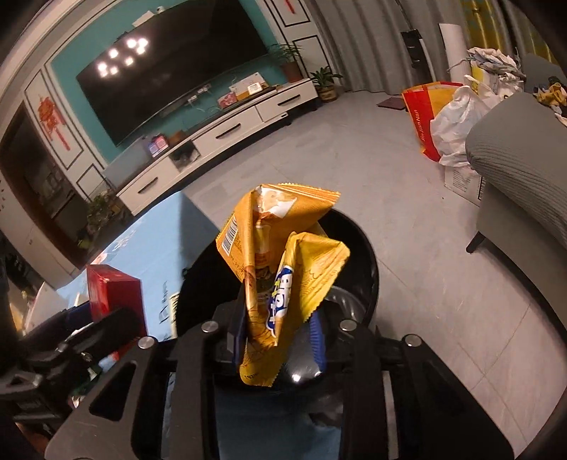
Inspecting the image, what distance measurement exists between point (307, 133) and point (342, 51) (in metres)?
1.245

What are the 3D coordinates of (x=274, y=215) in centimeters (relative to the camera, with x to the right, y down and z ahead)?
(-0.3, -0.8, 12.2)

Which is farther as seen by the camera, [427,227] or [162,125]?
[162,125]

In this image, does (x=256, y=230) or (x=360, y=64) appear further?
(x=360, y=64)

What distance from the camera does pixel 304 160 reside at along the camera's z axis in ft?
4.104

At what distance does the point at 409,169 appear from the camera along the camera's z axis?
2.754ft

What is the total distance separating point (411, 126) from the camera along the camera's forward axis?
108.3cm

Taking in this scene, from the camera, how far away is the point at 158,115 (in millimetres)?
1574

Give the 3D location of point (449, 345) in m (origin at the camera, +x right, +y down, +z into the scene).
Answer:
(0.420, 0.287, 0.365)

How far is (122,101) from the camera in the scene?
4.265 ft

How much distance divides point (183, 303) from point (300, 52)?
8.005 feet

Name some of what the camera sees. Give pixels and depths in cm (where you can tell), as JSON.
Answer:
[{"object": "grey sofa", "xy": [513, 176]}, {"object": "crumpled yellow snack bag", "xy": [279, 247]}, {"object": "white sack", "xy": [450, 130], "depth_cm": 49.5}, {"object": "red box", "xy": [113, 289], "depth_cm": 8.7}]

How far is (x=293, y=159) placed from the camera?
1.324 metres

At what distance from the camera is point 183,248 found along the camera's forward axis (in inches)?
13.12

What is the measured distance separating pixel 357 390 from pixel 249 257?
80mm

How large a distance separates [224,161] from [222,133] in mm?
254

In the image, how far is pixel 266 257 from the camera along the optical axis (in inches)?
4.50

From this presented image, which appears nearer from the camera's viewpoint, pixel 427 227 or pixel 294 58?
pixel 427 227
